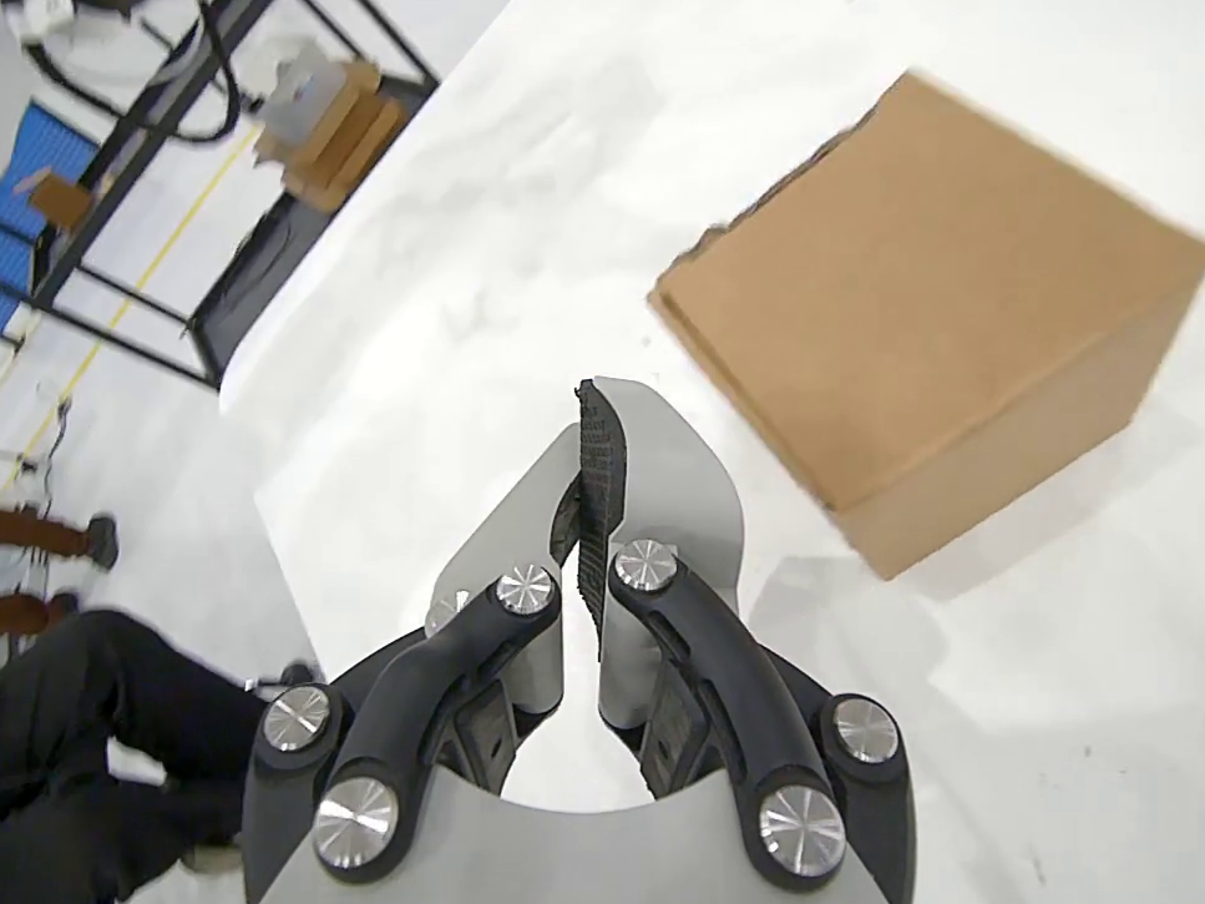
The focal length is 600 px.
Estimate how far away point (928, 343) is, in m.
0.111
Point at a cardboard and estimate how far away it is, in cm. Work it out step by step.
Pixel: (941, 311)
Edge pixels: (774, 450), (1094, 179)
Span in the image = √((1094 − 774)² + (450 − 179)²) = 419 px
Physical span ≈ 8.0 cm
Distance from the camera = focal length × physical span ÷ span in the image = 600 × 8.0 ÷ 419 = 11.5 cm
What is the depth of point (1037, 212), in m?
0.108
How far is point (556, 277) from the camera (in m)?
0.301
